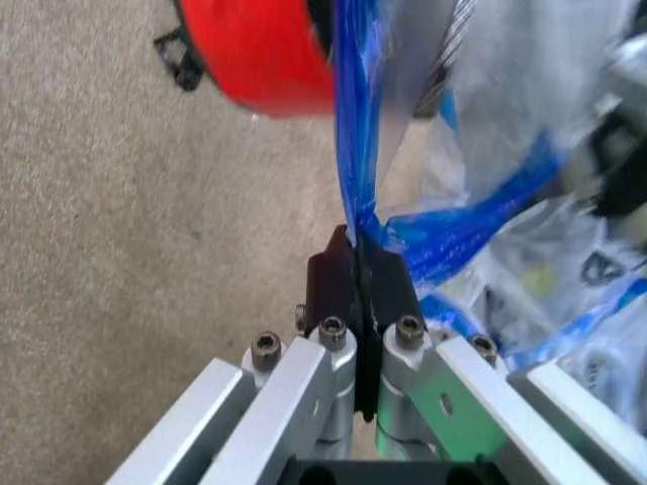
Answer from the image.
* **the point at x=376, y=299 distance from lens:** 10.2 cm
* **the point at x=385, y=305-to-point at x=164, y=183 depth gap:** 29.2 cm
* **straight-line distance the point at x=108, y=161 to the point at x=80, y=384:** 17.5 cm
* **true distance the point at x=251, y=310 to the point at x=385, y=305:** 36.2 cm
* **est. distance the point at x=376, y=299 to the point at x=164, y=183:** 36.2 cm
